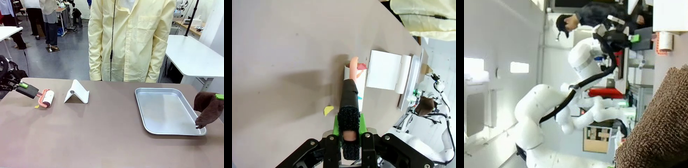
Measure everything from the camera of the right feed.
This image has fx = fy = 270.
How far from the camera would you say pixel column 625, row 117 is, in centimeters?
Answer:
239.7
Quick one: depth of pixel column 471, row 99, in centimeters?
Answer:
309.3
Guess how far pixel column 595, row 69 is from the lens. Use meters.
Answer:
1.112
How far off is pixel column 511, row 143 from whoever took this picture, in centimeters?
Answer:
449.0
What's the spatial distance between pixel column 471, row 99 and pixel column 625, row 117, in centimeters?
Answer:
187.2
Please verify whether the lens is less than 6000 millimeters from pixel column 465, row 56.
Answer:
Yes.
